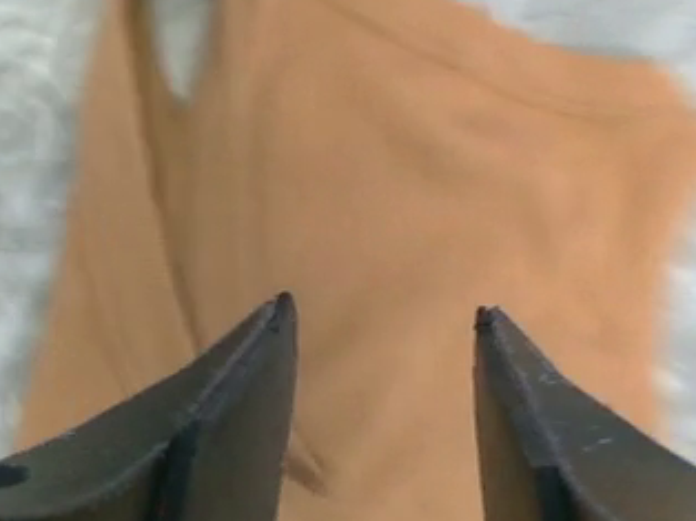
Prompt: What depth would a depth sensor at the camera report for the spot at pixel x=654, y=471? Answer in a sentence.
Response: The spot at pixel x=654, y=471 has a depth from the camera of 7.9 cm.

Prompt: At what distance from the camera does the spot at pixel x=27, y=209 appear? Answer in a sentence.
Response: Relative to the camera, the spot at pixel x=27, y=209 sits at a depth of 25.7 cm.

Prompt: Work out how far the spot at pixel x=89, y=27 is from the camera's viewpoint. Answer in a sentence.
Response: The z-distance from the camera to the spot at pixel x=89, y=27 is 25.9 cm.

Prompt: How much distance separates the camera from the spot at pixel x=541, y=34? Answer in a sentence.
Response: The camera's distance to the spot at pixel x=541, y=34 comes out to 32.8 cm.

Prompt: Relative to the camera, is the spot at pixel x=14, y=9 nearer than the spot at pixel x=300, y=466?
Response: yes

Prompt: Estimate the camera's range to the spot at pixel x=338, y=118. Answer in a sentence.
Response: Seen from the camera, the spot at pixel x=338, y=118 lies at a depth of 29.4 cm.

